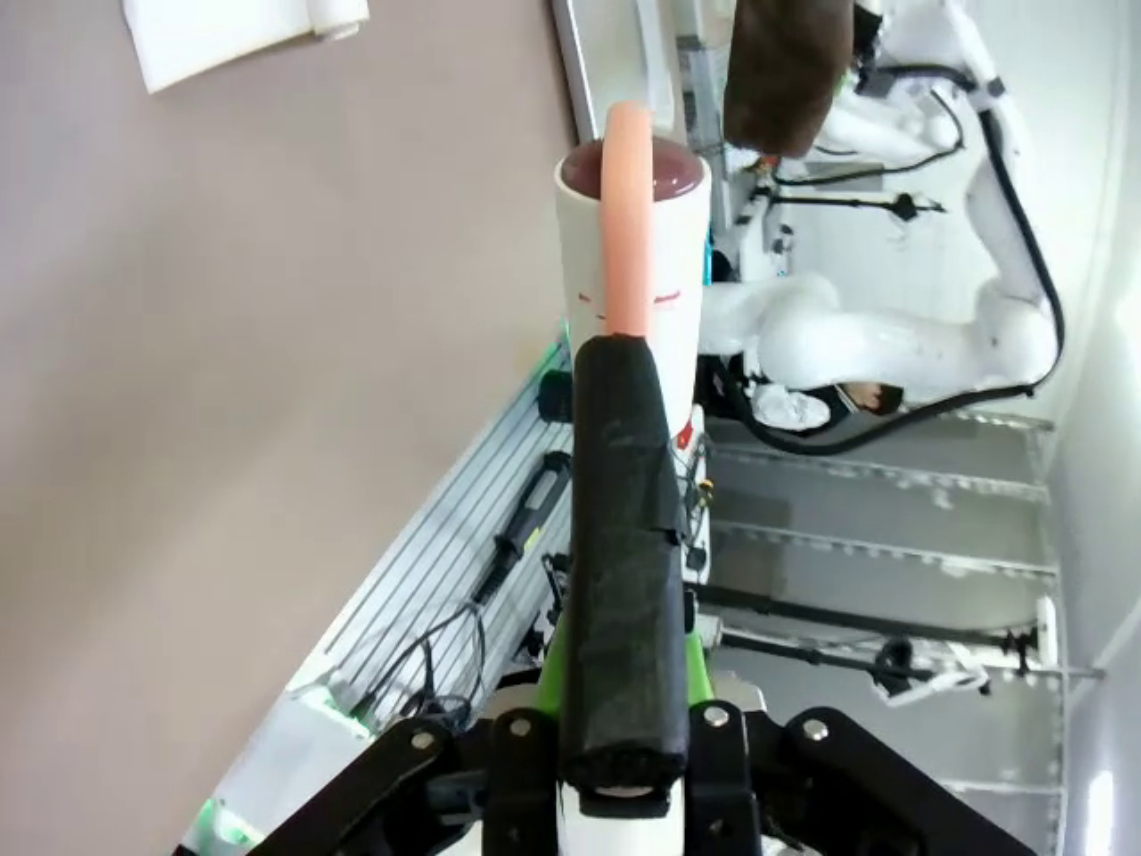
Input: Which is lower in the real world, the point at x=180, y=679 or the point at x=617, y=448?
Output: the point at x=180, y=679
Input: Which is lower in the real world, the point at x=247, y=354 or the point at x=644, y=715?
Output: the point at x=247, y=354
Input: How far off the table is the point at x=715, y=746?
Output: 28.7 centimetres
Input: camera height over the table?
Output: 30.0 centimetres
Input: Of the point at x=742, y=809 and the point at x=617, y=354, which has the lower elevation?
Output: the point at x=617, y=354
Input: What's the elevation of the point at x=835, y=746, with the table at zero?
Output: 30.5 centimetres
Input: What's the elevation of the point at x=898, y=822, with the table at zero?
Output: 31.8 centimetres
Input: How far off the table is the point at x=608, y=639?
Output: 26.8 centimetres
